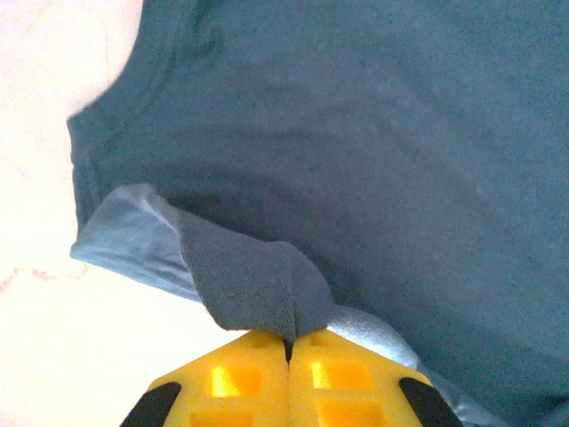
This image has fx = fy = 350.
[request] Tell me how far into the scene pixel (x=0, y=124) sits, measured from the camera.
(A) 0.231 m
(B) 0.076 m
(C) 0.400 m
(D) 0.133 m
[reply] A
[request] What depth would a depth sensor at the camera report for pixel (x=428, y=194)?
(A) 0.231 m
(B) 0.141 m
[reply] A
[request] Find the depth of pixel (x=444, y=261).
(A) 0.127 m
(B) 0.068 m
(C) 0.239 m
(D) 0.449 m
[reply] C
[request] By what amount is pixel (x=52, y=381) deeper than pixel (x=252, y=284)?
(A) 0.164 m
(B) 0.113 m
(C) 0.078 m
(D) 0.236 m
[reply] A
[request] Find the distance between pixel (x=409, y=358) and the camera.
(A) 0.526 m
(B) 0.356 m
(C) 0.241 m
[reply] C
